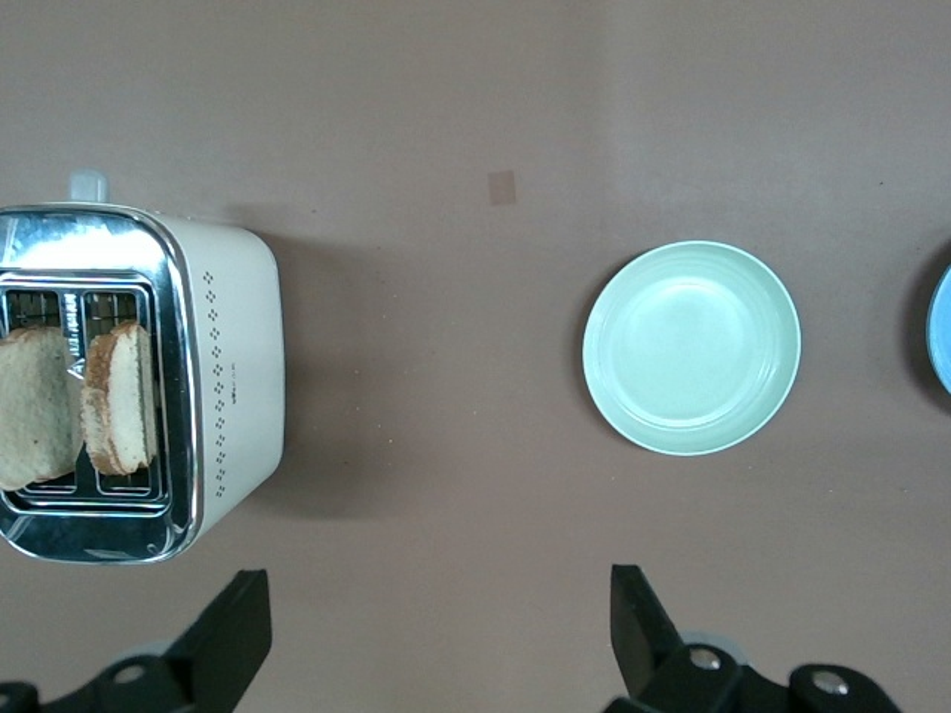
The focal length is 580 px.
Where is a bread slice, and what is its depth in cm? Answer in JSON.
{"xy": [116, 386], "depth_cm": 35.1}
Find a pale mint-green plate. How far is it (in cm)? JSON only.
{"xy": [691, 333], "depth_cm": 53.7}
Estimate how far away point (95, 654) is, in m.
0.61
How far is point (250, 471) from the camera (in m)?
0.48
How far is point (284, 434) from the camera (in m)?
0.57
